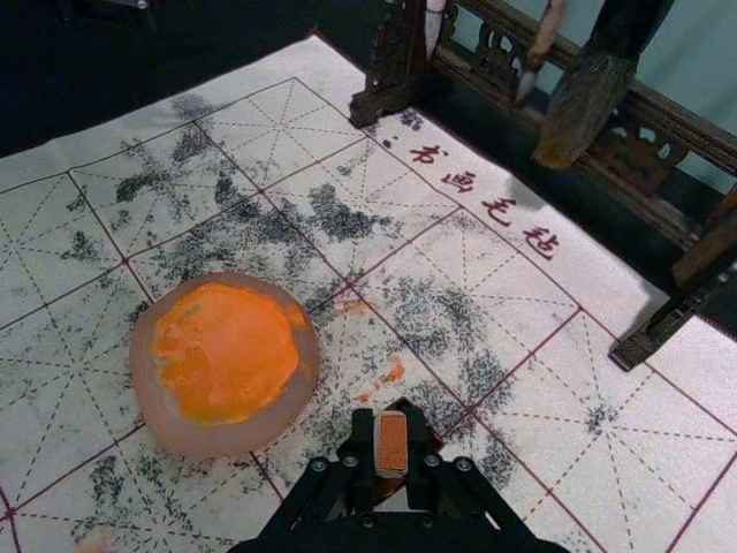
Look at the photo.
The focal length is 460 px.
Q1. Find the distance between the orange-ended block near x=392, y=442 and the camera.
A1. ~4.9 in

